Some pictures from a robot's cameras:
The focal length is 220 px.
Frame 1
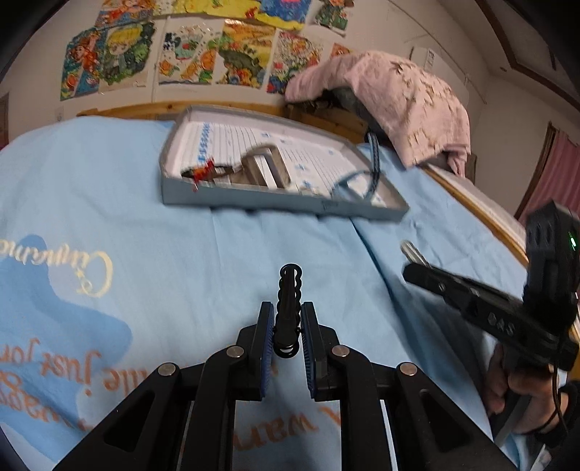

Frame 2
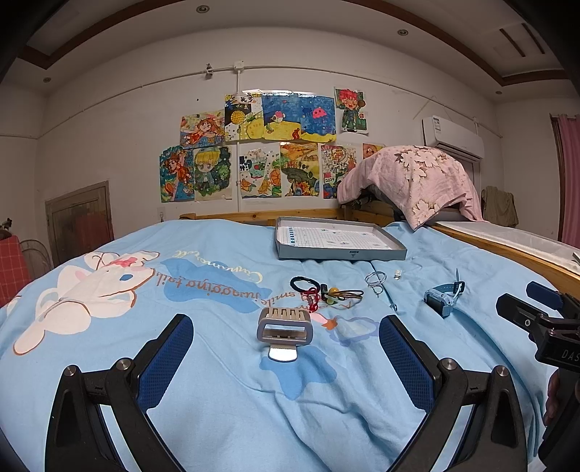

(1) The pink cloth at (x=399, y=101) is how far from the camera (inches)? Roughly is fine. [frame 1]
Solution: 17 in, roughly.
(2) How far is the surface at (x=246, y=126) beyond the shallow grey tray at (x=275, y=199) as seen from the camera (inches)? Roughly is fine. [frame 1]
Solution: Just about 6 in.
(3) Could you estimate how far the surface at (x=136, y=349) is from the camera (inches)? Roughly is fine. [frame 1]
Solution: Roughly 4 in from the viewpoint.
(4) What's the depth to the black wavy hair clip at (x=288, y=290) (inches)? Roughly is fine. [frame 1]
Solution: I'd estimate 5 in.
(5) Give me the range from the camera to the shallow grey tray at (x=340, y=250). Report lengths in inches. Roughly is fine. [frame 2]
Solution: It's roughly 21 in from the lens.
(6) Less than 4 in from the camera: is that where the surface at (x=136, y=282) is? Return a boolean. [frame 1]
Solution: false
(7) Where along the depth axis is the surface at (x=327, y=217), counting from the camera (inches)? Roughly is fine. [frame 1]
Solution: Close to 11 in.
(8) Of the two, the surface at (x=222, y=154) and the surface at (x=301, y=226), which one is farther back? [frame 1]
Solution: The surface at (x=222, y=154), it's more distant.
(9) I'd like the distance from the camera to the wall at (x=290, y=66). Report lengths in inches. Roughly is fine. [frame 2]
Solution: About 47 in.
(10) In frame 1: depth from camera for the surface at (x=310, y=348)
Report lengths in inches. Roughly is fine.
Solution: I'd say 3 in.
